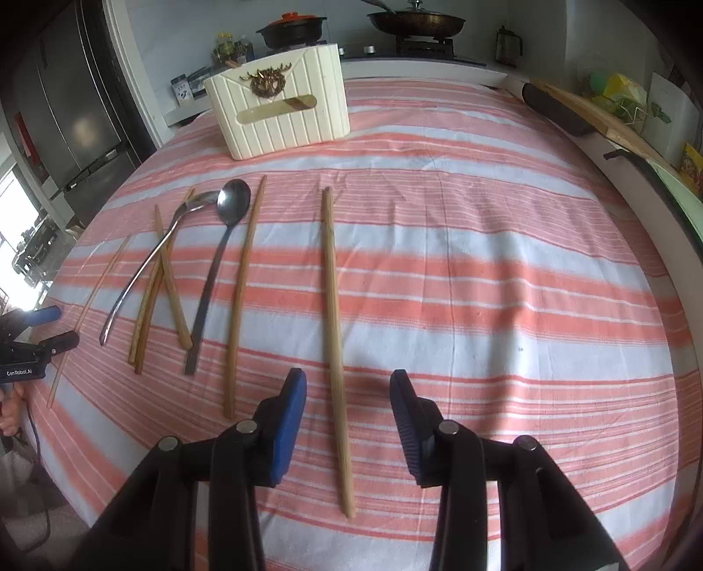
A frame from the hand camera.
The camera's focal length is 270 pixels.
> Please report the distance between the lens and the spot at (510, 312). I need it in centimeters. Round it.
Depth: 14 cm.
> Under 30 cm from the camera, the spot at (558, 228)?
yes
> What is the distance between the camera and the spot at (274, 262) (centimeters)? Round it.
18 cm from the camera.
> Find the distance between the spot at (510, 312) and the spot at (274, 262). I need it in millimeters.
My estimate is 158 mm.
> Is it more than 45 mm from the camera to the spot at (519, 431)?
yes
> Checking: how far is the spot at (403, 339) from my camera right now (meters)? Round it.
It's roughly 0.14 m from the lens.
